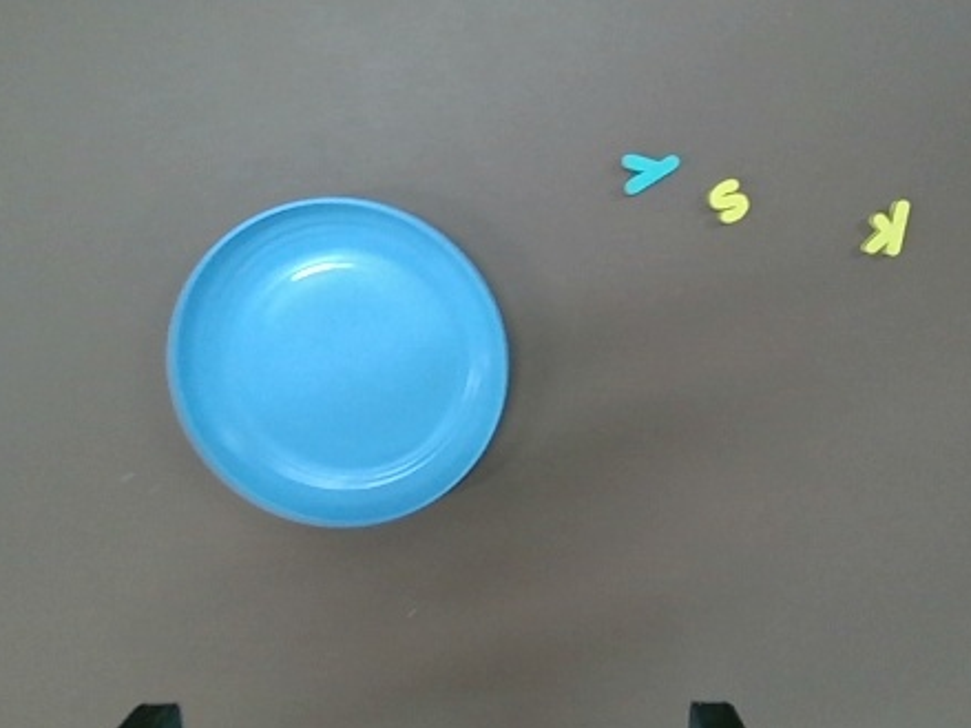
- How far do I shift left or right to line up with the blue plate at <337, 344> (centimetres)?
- Roughly 8 centimetres to the left for the blue plate at <337, 344>.
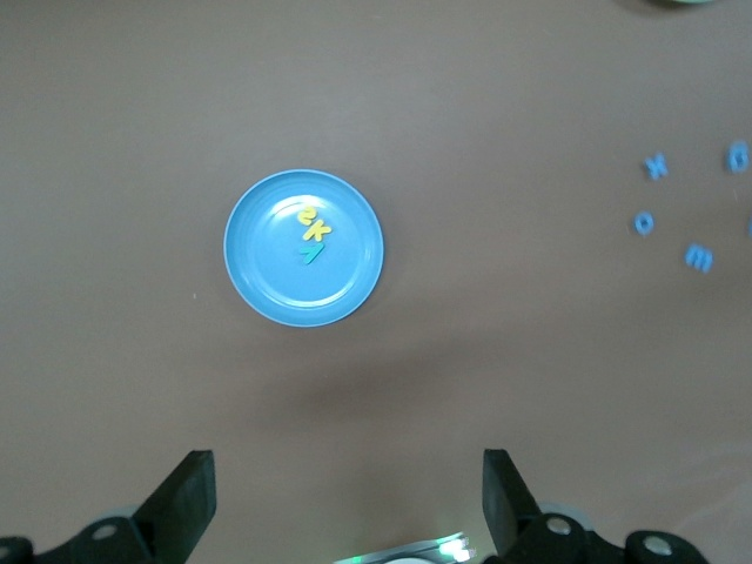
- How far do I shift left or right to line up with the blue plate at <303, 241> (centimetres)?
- Roughly 9 centimetres to the left for the blue plate at <303, 241>.
